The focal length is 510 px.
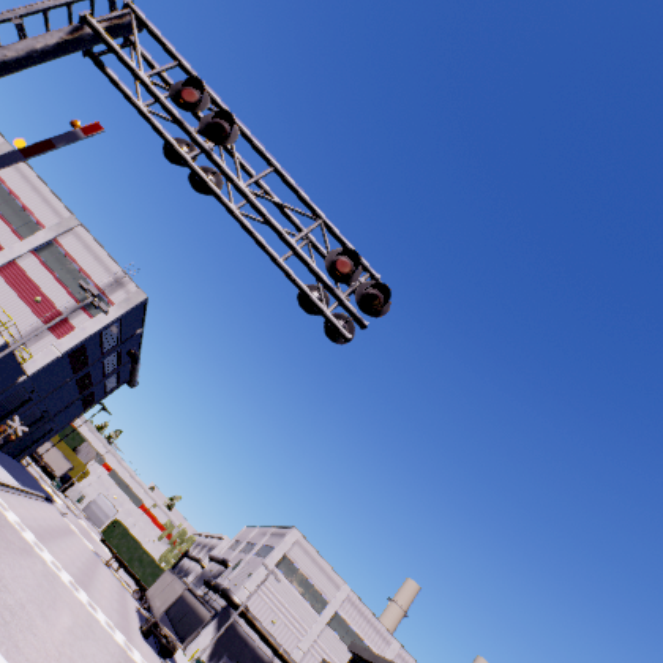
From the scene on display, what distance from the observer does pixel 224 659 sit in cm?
4914

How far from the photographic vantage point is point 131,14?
959cm

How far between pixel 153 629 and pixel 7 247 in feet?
96.0

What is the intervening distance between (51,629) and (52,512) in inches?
1446

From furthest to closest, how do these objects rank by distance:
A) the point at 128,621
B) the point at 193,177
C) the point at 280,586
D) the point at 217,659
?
the point at 280,586, the point at 217,659, the point at 128,621, the point at 193,177

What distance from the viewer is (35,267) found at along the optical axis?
38547 mm

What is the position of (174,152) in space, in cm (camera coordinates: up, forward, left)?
(356, 991, 309)

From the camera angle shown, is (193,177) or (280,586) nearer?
(193,177)

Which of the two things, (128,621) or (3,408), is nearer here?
(128,621)

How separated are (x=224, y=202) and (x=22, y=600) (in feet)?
49.3

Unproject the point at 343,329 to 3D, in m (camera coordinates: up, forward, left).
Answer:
(0.07, 9.94, -0.25)

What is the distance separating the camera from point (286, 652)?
49863mm

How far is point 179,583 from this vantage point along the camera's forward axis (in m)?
39.2

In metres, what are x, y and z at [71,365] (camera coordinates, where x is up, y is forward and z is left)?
(-2.64, 41.68, 21.08)

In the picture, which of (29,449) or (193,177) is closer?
(193,177)

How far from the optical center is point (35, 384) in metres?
39.0

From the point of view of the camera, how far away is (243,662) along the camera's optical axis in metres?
49.6

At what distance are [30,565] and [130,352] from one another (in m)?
31.3

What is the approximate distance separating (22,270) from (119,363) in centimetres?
1650

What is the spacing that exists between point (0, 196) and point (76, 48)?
121 feet

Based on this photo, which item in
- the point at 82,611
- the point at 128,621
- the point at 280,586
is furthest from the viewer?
the point at 280,586

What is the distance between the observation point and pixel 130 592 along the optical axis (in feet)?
177

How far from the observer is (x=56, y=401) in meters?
47.1
